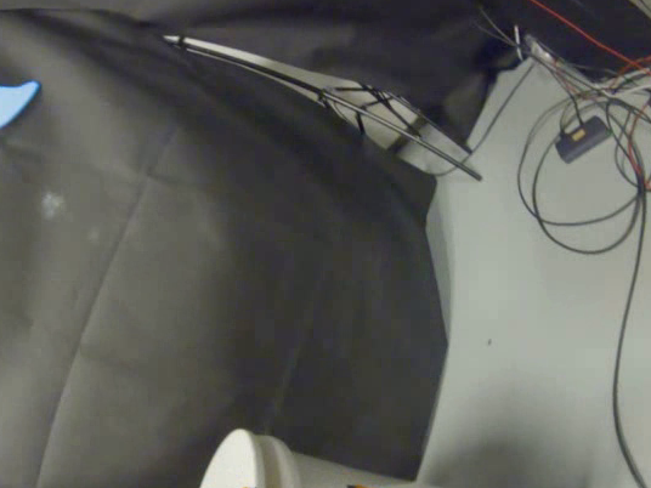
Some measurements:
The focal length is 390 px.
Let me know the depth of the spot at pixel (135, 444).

It's about 477 millimetres away.

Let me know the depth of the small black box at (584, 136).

It's about 462 millimetres away.

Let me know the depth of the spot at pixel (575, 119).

It's about 507 millimetres away.

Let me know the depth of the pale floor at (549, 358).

It's about 390 millimetres away.

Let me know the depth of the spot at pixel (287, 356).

It's about 603 millimetres away.

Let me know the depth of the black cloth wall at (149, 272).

It's about 579 millimetres away.

